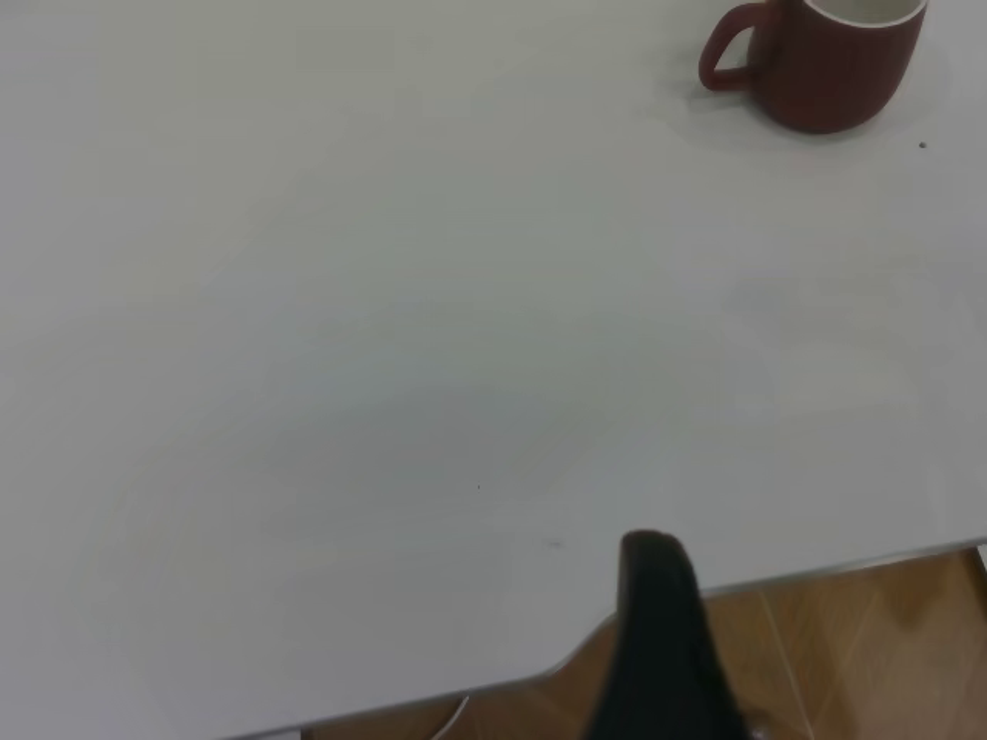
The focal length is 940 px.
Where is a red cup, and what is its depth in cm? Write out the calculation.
Pixel: (827, 60)
Edge pixels: (699, 66), (907, 66)
Span in the image = 907 − 699 = 208 px
True span ≈ 11.8 cm
Depth = focal length × true span / span in the image = 940 × 11.8 / 208 = 53.3 cm
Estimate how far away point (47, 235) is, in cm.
56.1
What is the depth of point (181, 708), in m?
0.449
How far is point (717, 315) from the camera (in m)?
0.538
